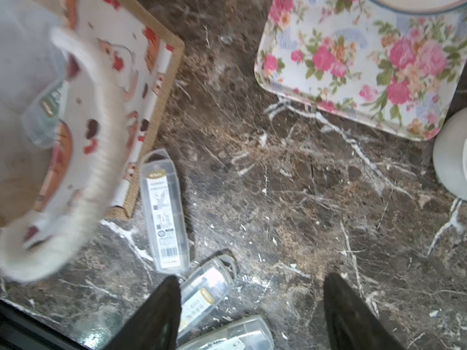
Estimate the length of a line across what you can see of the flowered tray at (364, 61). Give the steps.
Real size ≈ 21.4 cm
Opposite edges: (268, 14), (461, 70)
Size in pixels = √((461 - 268)² + (70 - 14)²) = 201 px
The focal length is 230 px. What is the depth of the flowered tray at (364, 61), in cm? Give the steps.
Depth = focal length · real size / size in pixels = 230 · 21.4 / 201 = 24.5 cm
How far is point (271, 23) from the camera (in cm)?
25.6
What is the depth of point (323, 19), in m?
0.26
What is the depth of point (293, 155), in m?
0.28
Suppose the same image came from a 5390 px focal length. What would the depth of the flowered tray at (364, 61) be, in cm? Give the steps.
Depth = focal length · real size / size in pixels = 5390 · 21.4 / 201 = 573.9 cm
